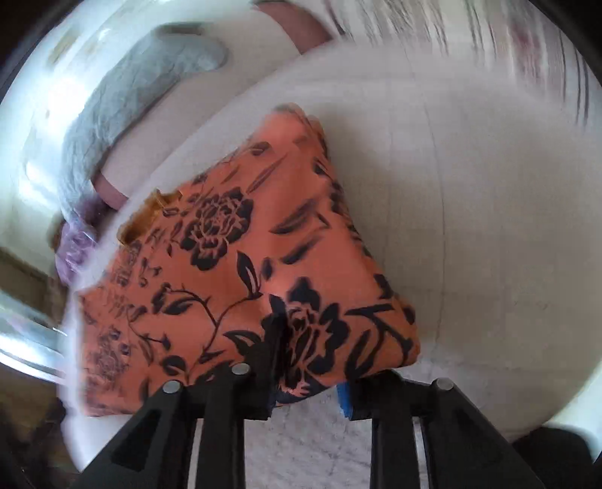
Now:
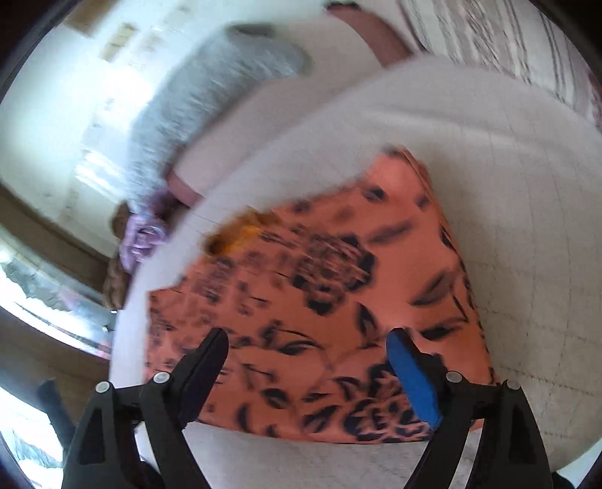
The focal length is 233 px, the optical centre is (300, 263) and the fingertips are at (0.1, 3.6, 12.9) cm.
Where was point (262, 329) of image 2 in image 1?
[154, 296]
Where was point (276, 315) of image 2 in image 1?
[166, 279]
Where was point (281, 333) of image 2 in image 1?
[169, 295]
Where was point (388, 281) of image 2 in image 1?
[262, 221]
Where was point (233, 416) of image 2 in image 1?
[138, 396]
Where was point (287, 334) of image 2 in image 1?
[174, 294]
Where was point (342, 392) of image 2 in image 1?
[235, 347]
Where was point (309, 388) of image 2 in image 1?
[202, 348]
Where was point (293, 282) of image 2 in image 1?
[182, 245]
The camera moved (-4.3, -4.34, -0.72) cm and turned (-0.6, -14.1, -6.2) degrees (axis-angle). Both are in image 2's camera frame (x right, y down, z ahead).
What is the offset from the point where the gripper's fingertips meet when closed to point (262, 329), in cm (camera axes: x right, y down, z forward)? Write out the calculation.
Same point in image 1: (154, 296)
Lens distortion: large, but it mostly cancels out here
With the camera's turn undone = (154, 296) rotated by (0.6, 14.1, 6.2) degrees = (222, 279)
Parallax in y = 279 − 329 = -50 px
Pixels from centre = 279 − 263 = 16 px
Depth = (focal length × move down − pixels from centre × move ahead) / parallax = (233 × (-4.34) − 16 × (-0.72)) / (-50) = (-1011.22 − (-11.52)) / (-50) = -999.7 / (-50) = 20.0 cm
Right of the camera ≈ -3.4 cm
Down from the camera ≈ 5.9 cm
Offset = (right, down, depth) − fingertips = (-3.4, 5.9, 20.0) − (0.1, 3.6, 12.9) = (-3.5, 2.3, 7.1) cm
Would the fingertips close on that exact spot? no
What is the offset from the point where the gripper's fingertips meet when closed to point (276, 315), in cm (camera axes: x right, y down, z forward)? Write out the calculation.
Same point in image 1: (166, 279)
Lens distortion: large, but it mostly cancels out here
With the camera's turn undone = (166, 279) rotated by (0.6, 14.1, 6.2) degrees = (233, 265)
Parallax in y = 265 − 315 = -50 px
Pixels from centre = 265 − 263 = 2 px
Depth = (focal length × move down − pixels from centre × move ahead) / parallax = (233 × (-4.34) − 2 × (-0.72)) / (-50) = (-1011.22 − (-1.44)) / (-50) = -1009.78 / (-50) = 20.2 cm
Right of the camera = (x − centre x) × depth / focal length = (276 − 300) × 20.2 / 233 = -2.1 cm
Down from the camera = (y − centre y) × depth / focal length = (315 − 263) × 20.2 / 233 = 4.5 cm
Offset = (right, down, depth) − fingertips = (-2.1, 4.5, 20.2) − (0.1, 3.6, 12.9) = (-2.2, 0.9, 7.3) cm
Would the fingertips close on that exact spot? no
